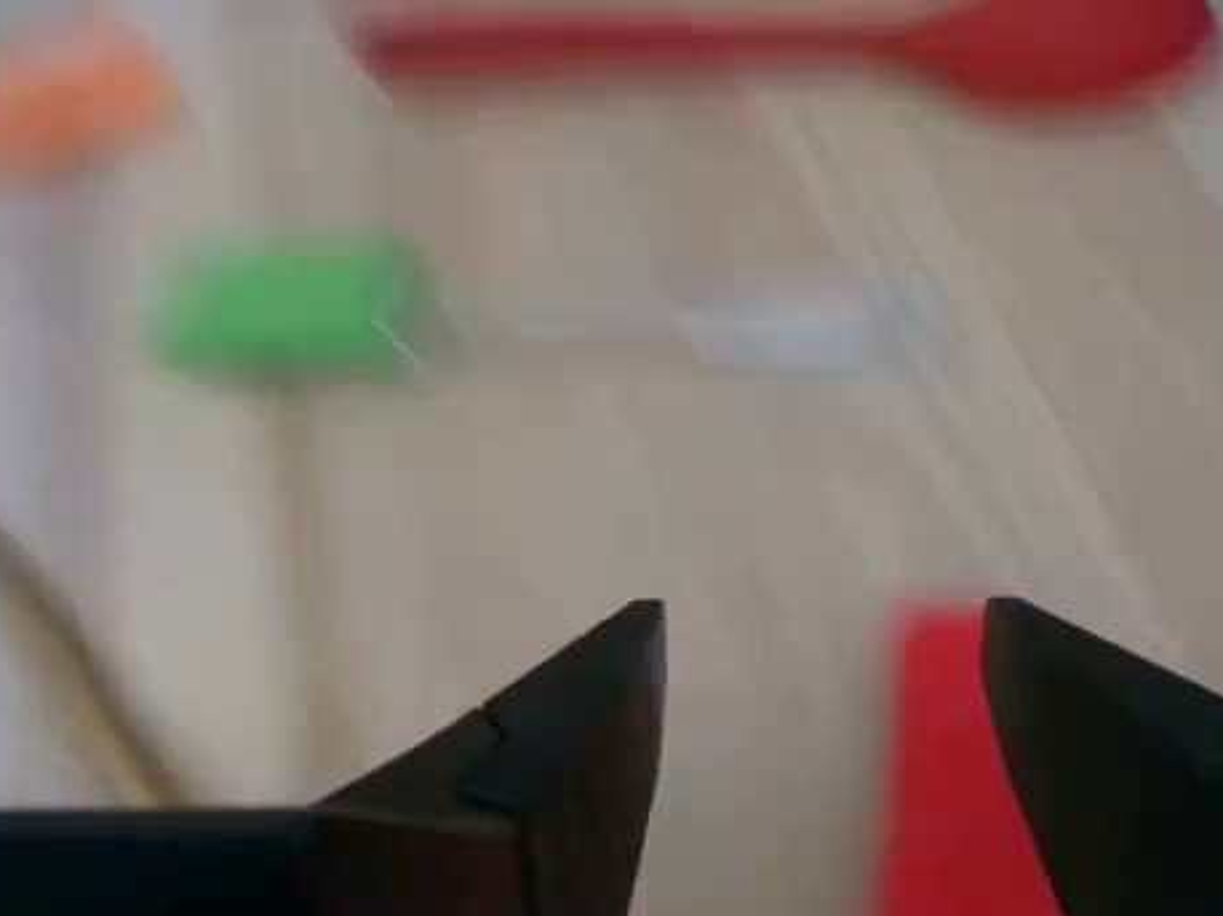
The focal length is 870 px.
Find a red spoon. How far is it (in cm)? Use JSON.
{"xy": [1021, 52], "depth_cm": 17.8}
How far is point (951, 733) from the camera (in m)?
0.137
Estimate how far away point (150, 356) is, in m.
0.194
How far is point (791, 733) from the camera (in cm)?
14.2
